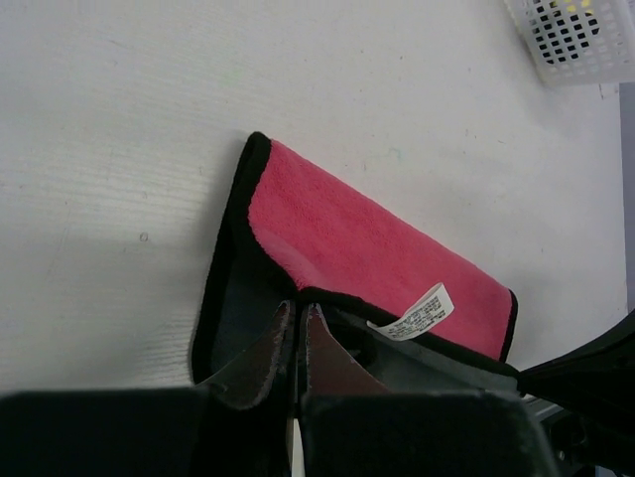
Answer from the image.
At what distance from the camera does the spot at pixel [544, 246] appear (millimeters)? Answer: 457 millimeters
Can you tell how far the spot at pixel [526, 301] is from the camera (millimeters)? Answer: 425 millimeters
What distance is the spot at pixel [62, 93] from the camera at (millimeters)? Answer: 173 millimeters
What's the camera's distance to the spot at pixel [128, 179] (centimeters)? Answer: 18.8 centimeters
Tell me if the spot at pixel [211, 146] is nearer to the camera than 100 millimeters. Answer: no
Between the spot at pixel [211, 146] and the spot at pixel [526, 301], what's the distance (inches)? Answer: 14.8 inches
